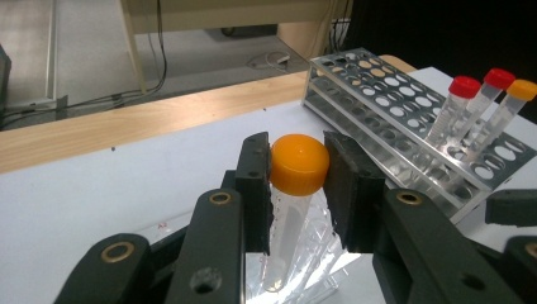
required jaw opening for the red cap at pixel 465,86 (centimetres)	2.1
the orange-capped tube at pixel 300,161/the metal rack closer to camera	orange-capped tube
